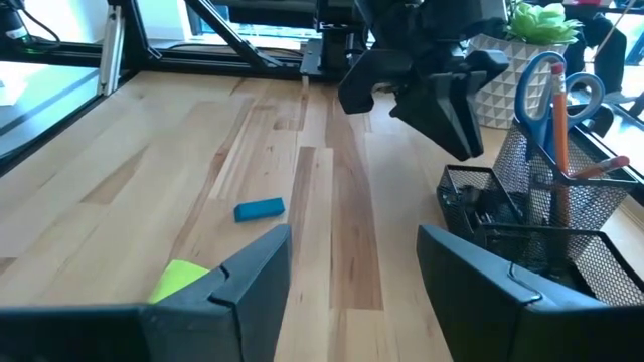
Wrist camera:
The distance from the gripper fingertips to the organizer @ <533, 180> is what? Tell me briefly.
approx 0.238 m
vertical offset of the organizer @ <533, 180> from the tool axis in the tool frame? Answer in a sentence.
Move the gripper 0.041 m down.
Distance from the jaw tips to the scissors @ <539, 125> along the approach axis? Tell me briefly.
0.185 m or so.
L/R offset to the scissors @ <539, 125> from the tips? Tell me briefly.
From here, 0.172 m to the right.
